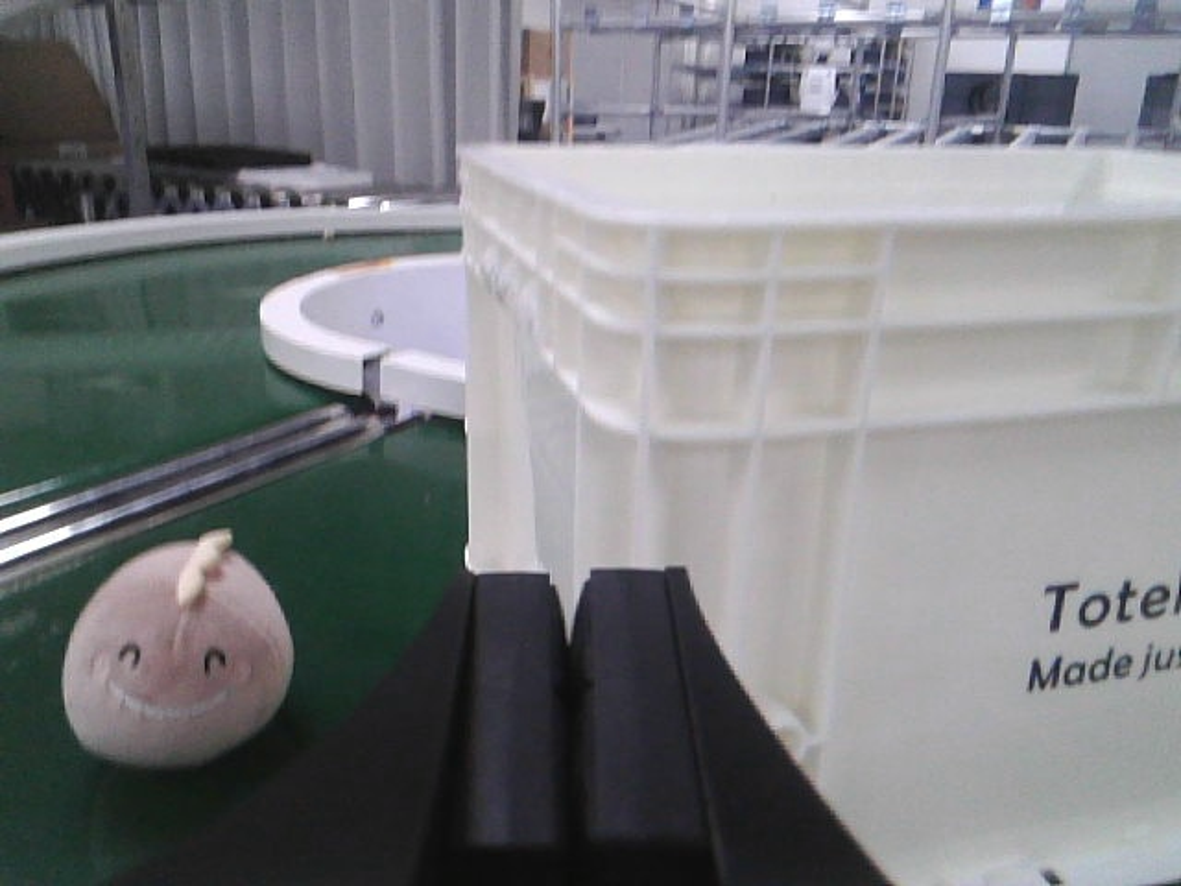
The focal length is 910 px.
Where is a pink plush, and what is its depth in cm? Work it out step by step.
Position in the image: (178, 654)
Opposite edges: (125, 566), (219, 753)
Span in pixels = √((219 − 125)² + (753 − 566)²) = 209 px
Actual span ≈ 7.9 cm
Distance = focal length × actual span ÷ span in pixels = 910 × 7.9 ÷ 209 = 34.4 cm
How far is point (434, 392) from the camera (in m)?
0.724
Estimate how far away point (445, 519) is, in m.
0.568
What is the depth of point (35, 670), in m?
0.415
